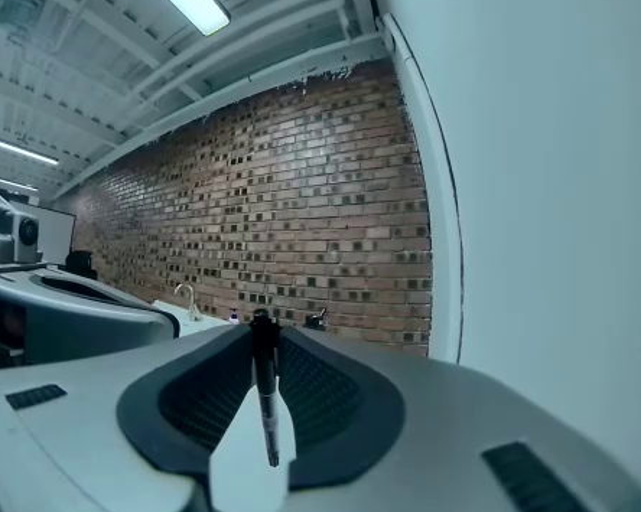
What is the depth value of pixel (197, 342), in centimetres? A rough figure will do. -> approximately 8 centimetres
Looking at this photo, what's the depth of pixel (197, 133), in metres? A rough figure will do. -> approximately 1.50 metres
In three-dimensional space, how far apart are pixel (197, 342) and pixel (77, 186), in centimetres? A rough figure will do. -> approximately 550 centimetres
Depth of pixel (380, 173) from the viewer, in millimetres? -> approximately 1088 millimetres
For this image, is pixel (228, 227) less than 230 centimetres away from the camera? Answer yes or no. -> yes
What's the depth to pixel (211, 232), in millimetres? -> approximately 1363 millimetres
